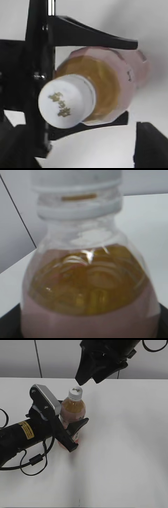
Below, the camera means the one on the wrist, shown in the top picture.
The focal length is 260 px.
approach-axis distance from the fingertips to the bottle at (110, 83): 5 centimetres
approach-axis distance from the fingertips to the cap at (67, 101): 2 centimetres
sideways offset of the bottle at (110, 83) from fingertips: 2 centimetres to the right
